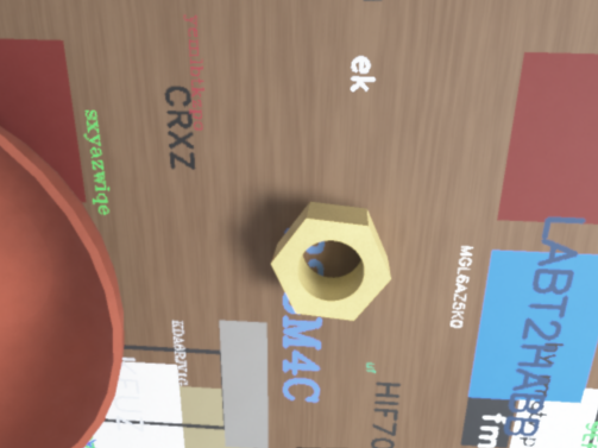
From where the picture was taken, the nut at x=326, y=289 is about 205 mm away.
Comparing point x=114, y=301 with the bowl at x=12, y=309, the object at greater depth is the bowl at x=12, y=309.
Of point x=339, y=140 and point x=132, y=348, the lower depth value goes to point x=339, y=140.
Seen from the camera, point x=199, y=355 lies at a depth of 234 mm.
